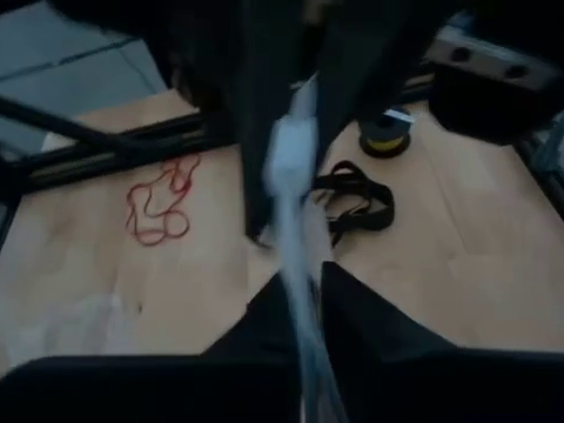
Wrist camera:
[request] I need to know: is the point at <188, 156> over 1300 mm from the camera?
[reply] No
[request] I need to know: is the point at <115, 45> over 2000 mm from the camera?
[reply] Yes
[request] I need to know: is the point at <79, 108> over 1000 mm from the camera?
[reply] Yes
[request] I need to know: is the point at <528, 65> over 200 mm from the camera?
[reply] No
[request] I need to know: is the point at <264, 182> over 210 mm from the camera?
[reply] No
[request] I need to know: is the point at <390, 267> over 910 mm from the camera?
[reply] No
